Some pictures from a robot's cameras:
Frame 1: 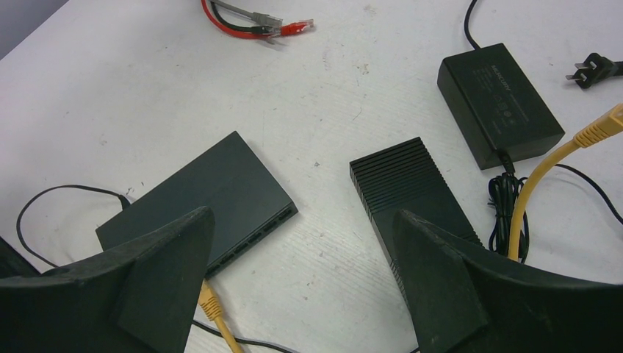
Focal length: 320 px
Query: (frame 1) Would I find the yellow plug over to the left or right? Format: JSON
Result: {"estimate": "left"}
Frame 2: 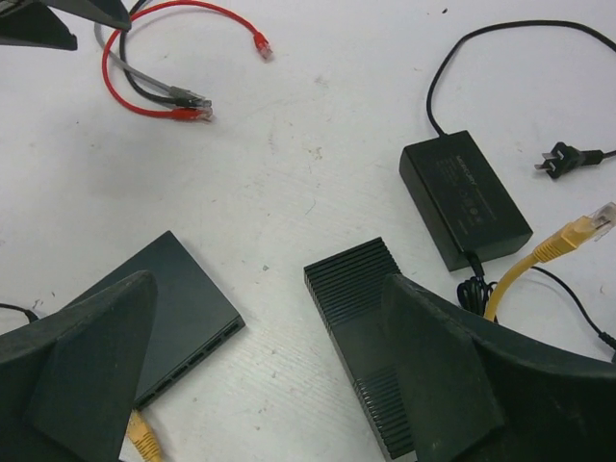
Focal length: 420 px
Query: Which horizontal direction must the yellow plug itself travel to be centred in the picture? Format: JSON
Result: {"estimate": "left"}
